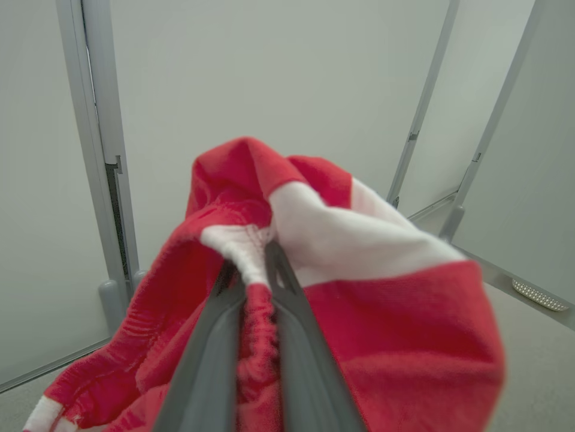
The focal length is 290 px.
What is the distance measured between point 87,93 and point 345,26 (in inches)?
23.13

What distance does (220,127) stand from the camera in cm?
62.2

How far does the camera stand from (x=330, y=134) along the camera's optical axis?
832 millimetres

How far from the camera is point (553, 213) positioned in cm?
95.8

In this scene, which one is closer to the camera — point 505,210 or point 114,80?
point 114,80

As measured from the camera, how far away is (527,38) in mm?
924

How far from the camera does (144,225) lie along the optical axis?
59.9 cm

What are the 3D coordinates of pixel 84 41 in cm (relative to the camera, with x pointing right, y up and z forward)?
(-30.2, 26.1, 41.1)

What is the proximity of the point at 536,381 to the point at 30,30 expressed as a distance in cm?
80.5

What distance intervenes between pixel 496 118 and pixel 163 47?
1069mm

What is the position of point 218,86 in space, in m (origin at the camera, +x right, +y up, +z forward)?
(-0.137, 0.259, 0.582)

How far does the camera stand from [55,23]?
1.238ft

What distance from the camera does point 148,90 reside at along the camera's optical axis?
0.500m

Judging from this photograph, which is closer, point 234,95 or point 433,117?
point 234,95

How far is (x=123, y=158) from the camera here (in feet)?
1.692

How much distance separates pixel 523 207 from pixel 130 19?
1.220 metres

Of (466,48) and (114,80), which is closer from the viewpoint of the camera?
(114,80)
